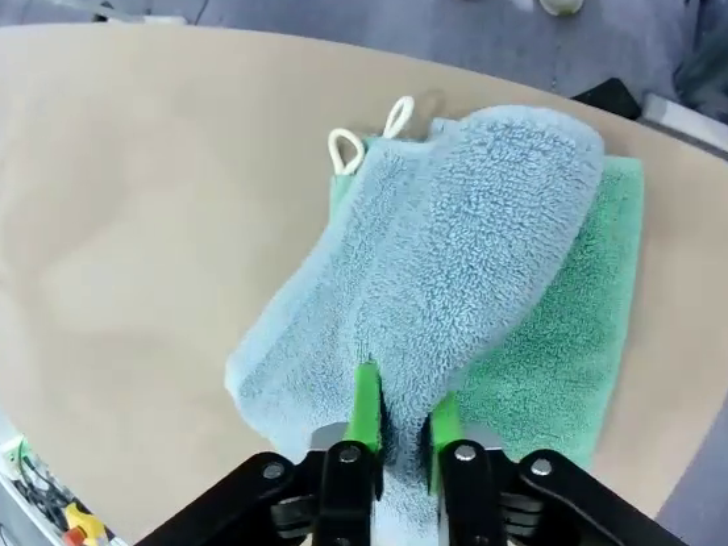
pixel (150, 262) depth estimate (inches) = 15.5
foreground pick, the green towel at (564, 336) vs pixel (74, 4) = green towel at (564, 336)
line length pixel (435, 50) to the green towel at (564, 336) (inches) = 43.0
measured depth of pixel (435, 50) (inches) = 45.0
